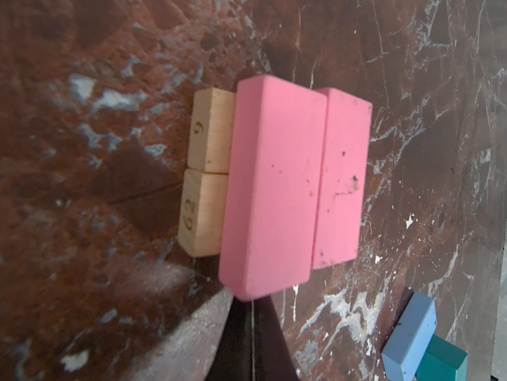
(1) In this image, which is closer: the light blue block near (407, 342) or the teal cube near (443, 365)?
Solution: Should be the light blue block.
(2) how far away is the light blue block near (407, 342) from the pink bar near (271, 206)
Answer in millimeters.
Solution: ~193 millimeters
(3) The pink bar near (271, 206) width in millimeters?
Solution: 31 millimeters
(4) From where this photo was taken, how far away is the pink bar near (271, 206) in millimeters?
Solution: 76 millimeters or so.
